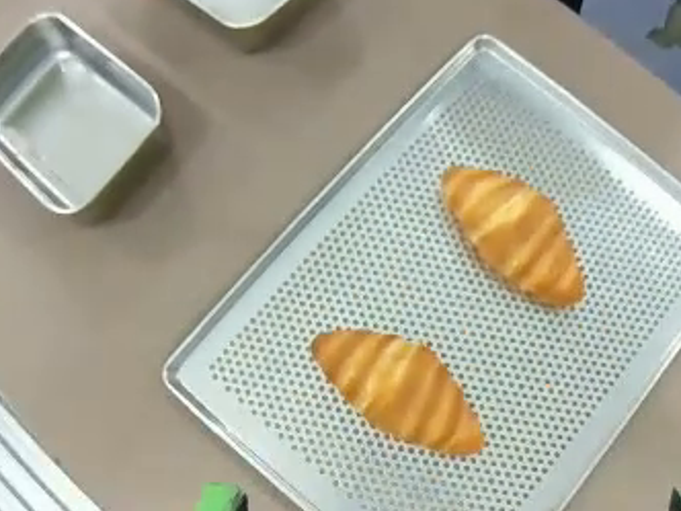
In this picture, how far from the camera is the spot at pixel [251, 417]? Report lengths in centimetres. Reply in plain English. Answer: About 57 cm from the camera.
farther from camera: the spot at pixel [661, 3] than the spot at pixel [99, 442]? Yes or no? Answer: yes
Depth estimate for the spot at pixel [109, 72], please. Report lengths in centimetres. Reply in plain English. Answer: 64 cm, roughly.
What distance separates the spot at pixel [224, 378] from the camera? Report lengths in centimetres. Reply in plain English. Answer: Estimated at 58 cm.
What's the spatial distance between the spot at pixel [99, 442] and the spot at pixel [565, 54]? Report lengths in centimetres. Reply in plain English. Answer: Around 53 cm.
Let me check the distance from the spot at pixel [161, 409] to the spot at pixel [109, 72]. Report lengths in centimetres. Reply in plain English. Answer: That's roughly 30 cm.
Depth of the spot at pixel [161, 409] from the viewer? Report lengths in centimetres. Reply in plain English. Answer: About 58 cm.
Estimate, in the real 3D scene, the distance from the spot at pixel [661, 3] to the spot at pixel [224, 378]. Report lengths in centimetres. Reply in plain English. Answer: 159 cm
